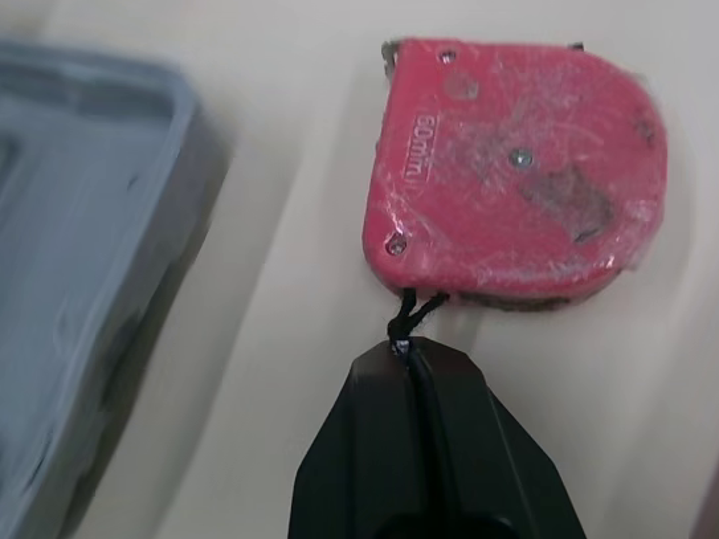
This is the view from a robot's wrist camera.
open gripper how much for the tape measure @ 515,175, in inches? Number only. 2.2
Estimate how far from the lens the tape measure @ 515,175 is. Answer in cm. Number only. 9.9
